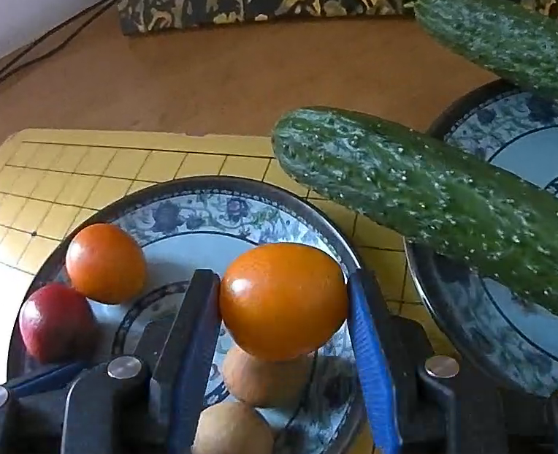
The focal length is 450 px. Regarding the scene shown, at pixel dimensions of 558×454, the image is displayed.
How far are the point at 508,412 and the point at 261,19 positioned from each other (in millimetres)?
308

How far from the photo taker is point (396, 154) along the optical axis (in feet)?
0.44

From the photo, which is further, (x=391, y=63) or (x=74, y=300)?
(x=391, y=63)

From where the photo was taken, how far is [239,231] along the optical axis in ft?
0.62

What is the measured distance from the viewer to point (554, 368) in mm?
125

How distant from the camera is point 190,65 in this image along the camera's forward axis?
11.69 inches

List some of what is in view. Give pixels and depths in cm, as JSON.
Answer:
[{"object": "brown fruits", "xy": [264, 378], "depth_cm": 13.1}]

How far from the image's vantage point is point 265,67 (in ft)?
0.91

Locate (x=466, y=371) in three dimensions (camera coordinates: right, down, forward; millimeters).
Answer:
(36, 29, 80)

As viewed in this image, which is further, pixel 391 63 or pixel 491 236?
pixel 391 63

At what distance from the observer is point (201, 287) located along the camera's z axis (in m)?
0.11

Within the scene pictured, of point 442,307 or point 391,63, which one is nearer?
point 442,307

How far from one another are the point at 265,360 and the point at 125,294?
74 mm

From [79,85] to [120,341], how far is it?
0.23 metres

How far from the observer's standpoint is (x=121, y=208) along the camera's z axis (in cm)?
19.9

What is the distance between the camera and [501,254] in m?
0.12

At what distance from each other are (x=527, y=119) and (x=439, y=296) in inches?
4.34

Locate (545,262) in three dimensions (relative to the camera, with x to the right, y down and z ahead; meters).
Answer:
(0.072, 0.012, 0.108)
